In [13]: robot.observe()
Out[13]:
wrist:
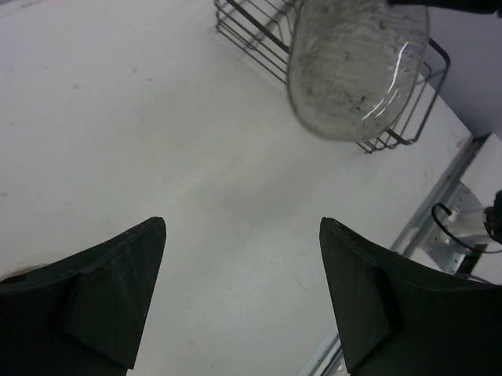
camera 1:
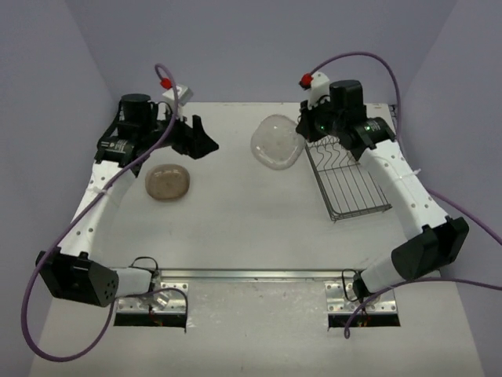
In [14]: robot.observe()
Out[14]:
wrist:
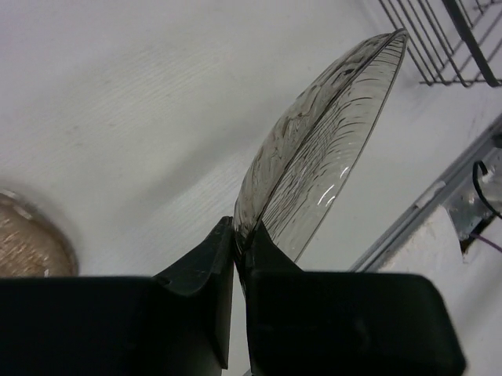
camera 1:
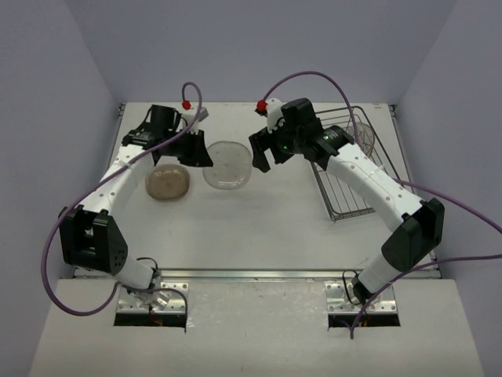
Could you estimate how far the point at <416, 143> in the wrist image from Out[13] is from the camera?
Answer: Roughly 64.3 cm.
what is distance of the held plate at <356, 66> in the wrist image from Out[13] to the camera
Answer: Approximately 28.1 cm.
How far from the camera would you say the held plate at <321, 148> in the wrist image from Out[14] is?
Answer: 19.7 cm.
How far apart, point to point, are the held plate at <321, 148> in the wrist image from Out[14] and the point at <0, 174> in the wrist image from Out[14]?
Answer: That's roughly 26.7 cm.
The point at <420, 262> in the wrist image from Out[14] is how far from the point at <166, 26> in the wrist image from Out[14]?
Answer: Roughly 49.2 cm.
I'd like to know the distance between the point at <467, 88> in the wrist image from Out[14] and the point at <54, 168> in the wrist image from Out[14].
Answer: I'd say 60.7 cm.
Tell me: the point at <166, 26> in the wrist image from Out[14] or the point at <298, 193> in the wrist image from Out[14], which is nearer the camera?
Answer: Should be the point at <298, 193> in the wrist image from Out[14].
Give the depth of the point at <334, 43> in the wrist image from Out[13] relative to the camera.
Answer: Approximately 26.5 cm.
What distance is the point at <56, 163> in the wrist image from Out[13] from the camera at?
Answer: Depth: 40.7 cm.
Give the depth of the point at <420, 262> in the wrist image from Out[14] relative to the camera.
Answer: 49.4 cm, roughly.
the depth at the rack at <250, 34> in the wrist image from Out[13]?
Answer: Depth: 56.9 cm.
